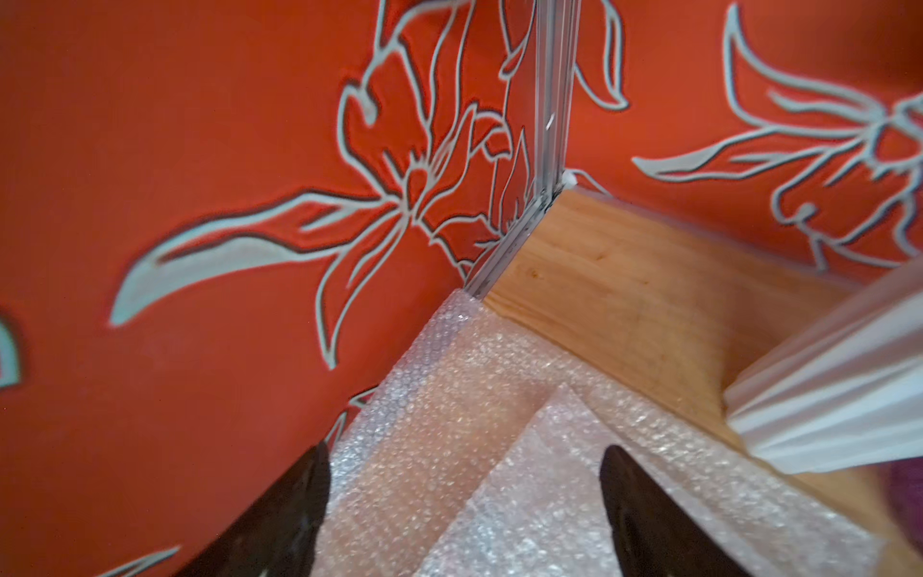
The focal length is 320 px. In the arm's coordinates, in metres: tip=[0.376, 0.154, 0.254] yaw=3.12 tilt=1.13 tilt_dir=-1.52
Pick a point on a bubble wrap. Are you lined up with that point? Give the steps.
Bubble wrap: at (466, 459)
Where the gripper would land, going straight down: (505, 515)
Gap right in the image: about -0.035 m
Gap up in the image: about 0.041 m
Image right, in the arm's axes = (cos(yaw), sin(yaw)) = (cos(3.12), sin(3.12)) = (-1.000, 0.022)
Image up, in the arm's axes = (-sin(yaw), cos(yaw)) = (-0.022, -1.000)
Move = gap right * image right + gap up * image up = -0.035 * (-1.000, 0.022) + 0.041 * (-0.022, -1.000) = (0.034, -0.042) m
Target = tip + move = (0.376, 0.154) + (0.034, -0.042) = (0.410, 0.112) m
Distance to move = sqrt(0.034^2 + (-0.042)^2) = 0.054 m
Lined up (within 0.02 m)? 0.054 >= 0.02, so no
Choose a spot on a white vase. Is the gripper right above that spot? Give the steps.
White vase: at (825, 403)
Where the gripper would land, going straight down: (505, 515)
Gap right in the image: about 0.208 m
Gap up in the image: about 0.047 m
Image right, in the arm's axes = (cos(yaw), sin(yaw)) = (cos(3.12), sin(3.12)) = (-1.000, 0.022)
Image up, in the arm's axes = (-sin(yaw), cos(yaw)) = (-0.022, -1.000)
Move = gap right * image right + gap up * image up = 0.208 * (-1.000, 0.022) + 0.047 * (-0.022, -1.000) = (-0.209, -0.042) m
Target = tip + move = (0.376, 0.154) + (-0.209, -0.042) = (0.167, 0.112) m
Distance to move = sqrt((-0.209)^2 + (-0.042)^2) = 0.213 m
Lined up (within 0.02 m)? 0.213 >= 0.02, so no
